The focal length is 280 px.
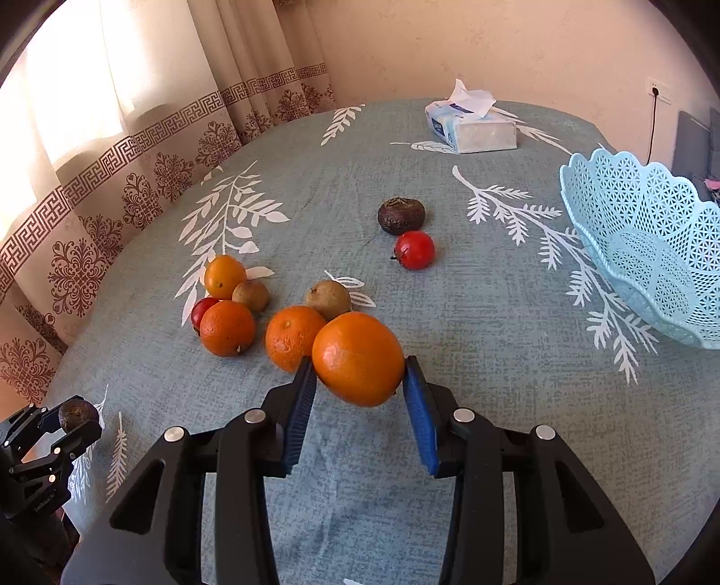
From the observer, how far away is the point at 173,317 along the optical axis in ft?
0.741

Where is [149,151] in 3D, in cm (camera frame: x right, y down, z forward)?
(-44.6, -30.8, 41.1)

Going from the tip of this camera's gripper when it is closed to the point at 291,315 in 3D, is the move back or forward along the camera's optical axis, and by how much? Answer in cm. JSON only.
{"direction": "forward", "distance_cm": 2.6}

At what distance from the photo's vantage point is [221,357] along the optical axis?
181 millimetres

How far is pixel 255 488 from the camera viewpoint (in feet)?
0.163

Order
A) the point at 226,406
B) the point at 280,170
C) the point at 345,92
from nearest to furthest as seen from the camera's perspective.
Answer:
the point at 226,406 → the point at 280,170 → the point at 345,92

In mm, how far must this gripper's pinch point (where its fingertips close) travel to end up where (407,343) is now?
43

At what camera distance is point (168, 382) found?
0.568 feet

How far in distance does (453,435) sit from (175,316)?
256mm

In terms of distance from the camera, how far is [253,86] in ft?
1.823

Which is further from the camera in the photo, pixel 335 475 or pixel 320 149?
pixel 320 149

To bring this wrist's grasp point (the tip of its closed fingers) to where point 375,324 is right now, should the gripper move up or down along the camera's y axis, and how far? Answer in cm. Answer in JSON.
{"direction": "up", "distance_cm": 2.4}

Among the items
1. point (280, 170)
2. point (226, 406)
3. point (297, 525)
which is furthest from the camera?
point (280, 170)

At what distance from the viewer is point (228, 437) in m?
0.065

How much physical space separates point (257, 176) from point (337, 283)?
1.074 ft

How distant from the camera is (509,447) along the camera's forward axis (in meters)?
0.064

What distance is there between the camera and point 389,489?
104 millimetres

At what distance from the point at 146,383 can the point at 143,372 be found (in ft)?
0.049

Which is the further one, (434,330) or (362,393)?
(434,330)

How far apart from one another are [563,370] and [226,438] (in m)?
0.162

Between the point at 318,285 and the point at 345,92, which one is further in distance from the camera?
the point at 345,92

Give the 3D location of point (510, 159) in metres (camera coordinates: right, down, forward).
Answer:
(0.188, -0.165, 0.271)

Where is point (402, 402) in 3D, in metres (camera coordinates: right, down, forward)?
(0.024, 0.056, 0.137)

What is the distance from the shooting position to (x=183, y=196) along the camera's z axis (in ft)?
1.413

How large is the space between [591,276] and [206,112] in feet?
2.455

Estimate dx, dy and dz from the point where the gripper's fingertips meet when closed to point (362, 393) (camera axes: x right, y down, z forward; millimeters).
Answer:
(1, 3, -23)

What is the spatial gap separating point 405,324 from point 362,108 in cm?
50.3
